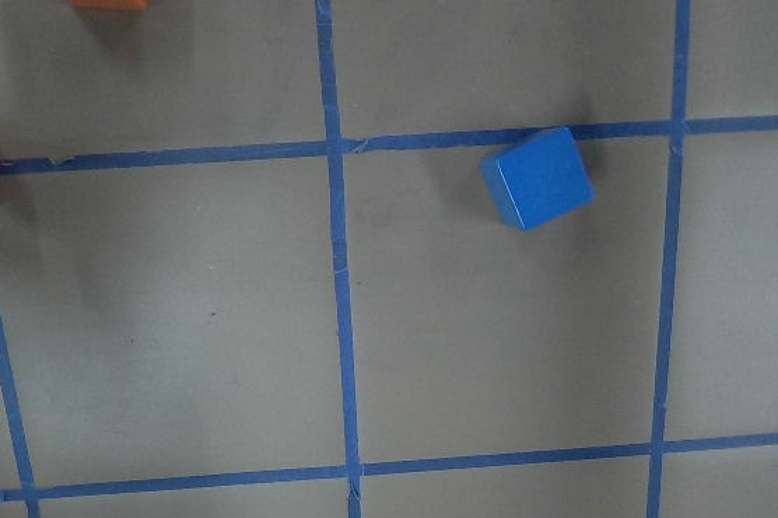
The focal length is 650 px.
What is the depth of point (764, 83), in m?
0.44
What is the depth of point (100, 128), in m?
0.43
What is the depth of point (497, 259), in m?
0.47
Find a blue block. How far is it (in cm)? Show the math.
Pixel: (536, 181)
Opposite edges: (521, 143), (555, 216)
Size in the image = √((555 - 521)² + (216 - 143)²) = 81 px
Actual size ≈ 4.9 cm
Distance = focal length · actual size / size in the image = 650 · 4.9 / 81 = 39.3 cm
